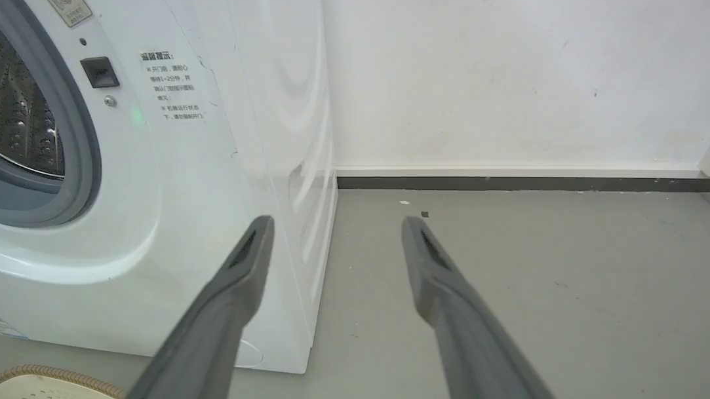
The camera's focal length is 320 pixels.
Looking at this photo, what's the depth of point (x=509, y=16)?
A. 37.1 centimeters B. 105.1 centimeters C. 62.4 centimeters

C

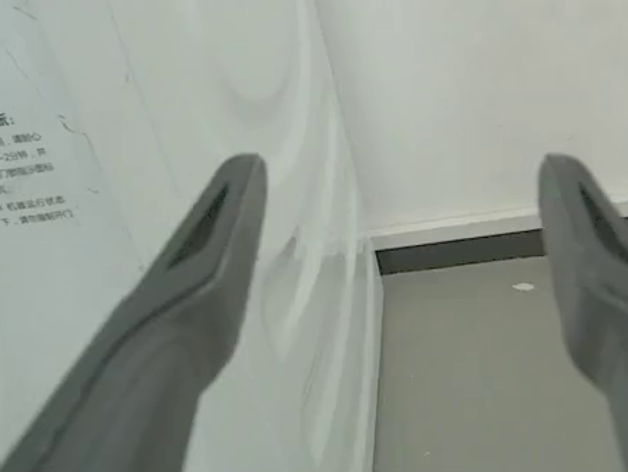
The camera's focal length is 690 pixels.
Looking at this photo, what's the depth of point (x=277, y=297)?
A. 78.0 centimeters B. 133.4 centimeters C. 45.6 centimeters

C

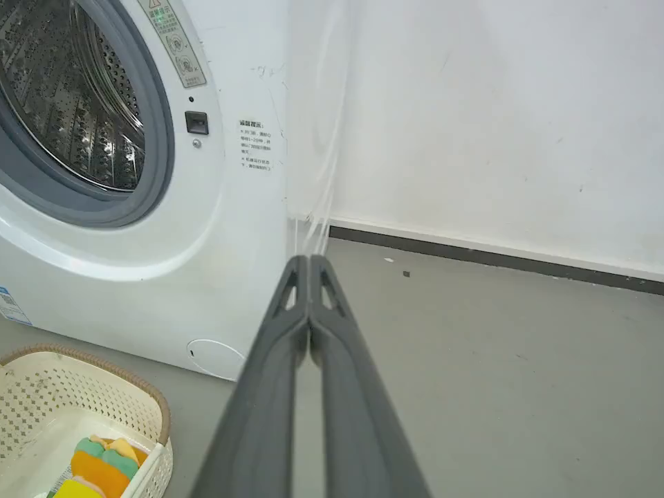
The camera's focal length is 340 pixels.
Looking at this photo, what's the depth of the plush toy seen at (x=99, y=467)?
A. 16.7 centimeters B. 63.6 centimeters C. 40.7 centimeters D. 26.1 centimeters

C

